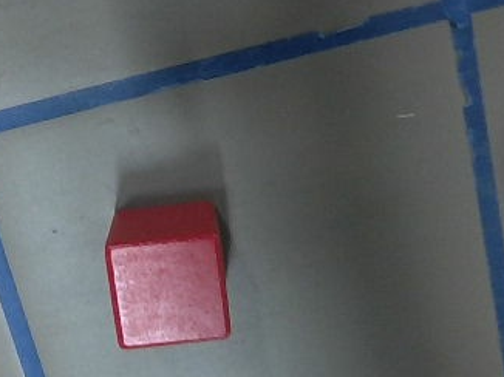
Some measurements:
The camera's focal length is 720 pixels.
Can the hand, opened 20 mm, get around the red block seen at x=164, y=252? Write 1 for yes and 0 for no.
0
